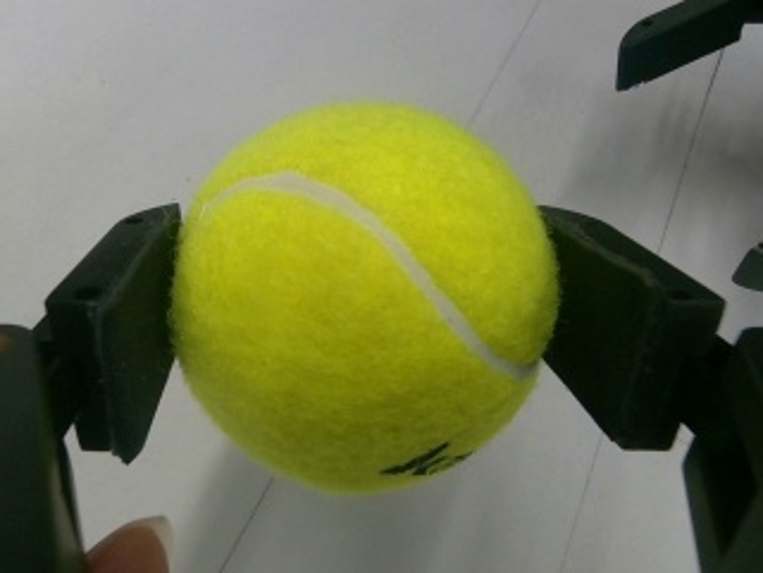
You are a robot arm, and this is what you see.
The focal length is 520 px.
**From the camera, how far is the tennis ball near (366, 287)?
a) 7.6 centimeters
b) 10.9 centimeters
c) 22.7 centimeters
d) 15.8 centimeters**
a)

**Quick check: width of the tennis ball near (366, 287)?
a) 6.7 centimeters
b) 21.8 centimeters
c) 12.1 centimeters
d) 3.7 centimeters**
a)

